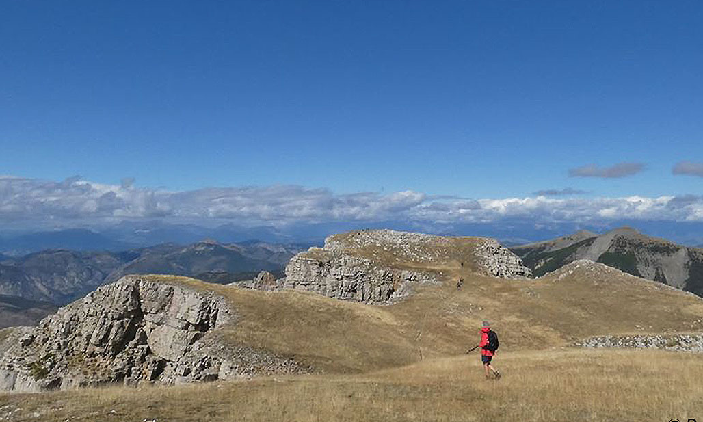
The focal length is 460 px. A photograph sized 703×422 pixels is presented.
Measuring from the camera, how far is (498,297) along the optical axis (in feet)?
231

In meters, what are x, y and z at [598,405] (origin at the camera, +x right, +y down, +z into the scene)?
(10.89, 8.62, 19.98)

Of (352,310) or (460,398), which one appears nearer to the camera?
(460,398)

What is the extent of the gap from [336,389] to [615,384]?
1495 centimetres

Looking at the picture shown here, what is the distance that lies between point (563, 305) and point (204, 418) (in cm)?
6127

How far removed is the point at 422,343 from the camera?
52.6 m

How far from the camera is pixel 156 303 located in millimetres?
60940

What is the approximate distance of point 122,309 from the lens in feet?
196

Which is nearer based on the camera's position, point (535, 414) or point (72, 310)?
point (535, 414)

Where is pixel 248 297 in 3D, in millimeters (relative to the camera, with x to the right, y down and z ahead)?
(-12635, 10776, 57066)

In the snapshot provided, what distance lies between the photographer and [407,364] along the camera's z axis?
4284 centimetres

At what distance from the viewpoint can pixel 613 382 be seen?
2452 cm

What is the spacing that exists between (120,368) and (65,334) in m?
10.1

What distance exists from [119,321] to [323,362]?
30.9 metres

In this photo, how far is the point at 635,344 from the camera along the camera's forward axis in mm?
54188

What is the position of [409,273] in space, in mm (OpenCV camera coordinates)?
(10241, 10907, 79188)

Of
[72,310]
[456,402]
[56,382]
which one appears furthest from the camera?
[72,310]

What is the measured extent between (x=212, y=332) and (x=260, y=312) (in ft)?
19.2

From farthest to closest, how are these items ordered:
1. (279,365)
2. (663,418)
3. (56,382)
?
(56,382), (279,365), (663,418)

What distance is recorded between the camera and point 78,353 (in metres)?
57.1

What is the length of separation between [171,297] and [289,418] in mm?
46664

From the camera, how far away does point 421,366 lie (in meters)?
37.3

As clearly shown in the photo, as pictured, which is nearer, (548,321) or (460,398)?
(460,398)
